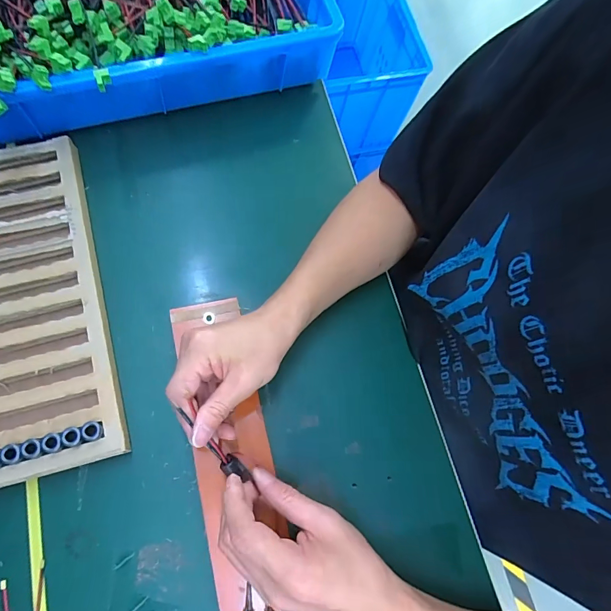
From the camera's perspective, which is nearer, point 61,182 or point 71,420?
point 71,420

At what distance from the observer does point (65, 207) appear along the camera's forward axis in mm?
407

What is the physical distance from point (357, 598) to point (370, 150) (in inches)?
43.11

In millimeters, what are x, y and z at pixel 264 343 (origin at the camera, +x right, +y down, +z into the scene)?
(-37, 34, 329)

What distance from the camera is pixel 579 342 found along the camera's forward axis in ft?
0.812

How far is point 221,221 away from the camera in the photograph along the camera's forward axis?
456 mm

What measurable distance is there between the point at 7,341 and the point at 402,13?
1072mm

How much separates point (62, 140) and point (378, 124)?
830 millimetres

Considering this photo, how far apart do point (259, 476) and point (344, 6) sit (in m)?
1.220

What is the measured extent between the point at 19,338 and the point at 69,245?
10.9 centimetres

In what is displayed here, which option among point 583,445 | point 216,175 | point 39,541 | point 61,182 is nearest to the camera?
point 583,445

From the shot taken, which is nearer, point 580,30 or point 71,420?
point 580,30

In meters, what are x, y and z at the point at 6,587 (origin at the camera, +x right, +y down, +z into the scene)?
(-0.260, 0.244, 0.289)

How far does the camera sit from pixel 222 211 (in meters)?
0.461

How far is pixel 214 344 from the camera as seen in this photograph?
12.16 inches

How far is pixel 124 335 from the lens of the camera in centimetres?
38.3

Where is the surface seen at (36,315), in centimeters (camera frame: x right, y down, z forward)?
(-27.5, 1.1, 37.2)

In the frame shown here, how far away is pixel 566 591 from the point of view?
12.35 inches

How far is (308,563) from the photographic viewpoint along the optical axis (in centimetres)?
24.6

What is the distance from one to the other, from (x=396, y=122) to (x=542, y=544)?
100.7 cm

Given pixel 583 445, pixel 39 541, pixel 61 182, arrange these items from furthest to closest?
pixel 61 182
pixel 39 541
pixel 583 445

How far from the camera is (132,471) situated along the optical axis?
34.3 cm

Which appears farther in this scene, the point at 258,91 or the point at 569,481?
the point at 258,91
